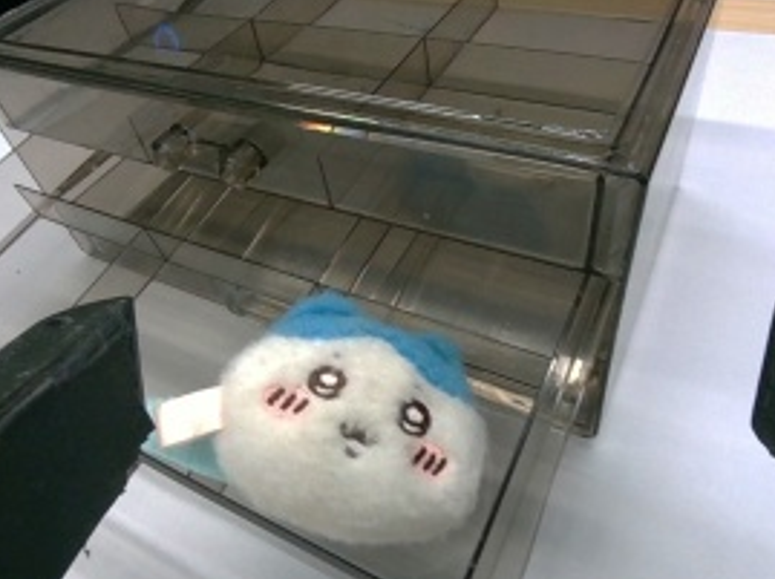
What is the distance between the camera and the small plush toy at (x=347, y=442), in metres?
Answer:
From where the picture was taken, the small plush toy at (x=347, y=442) is about 0.132m away.
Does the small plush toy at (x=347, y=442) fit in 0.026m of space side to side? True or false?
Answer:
false
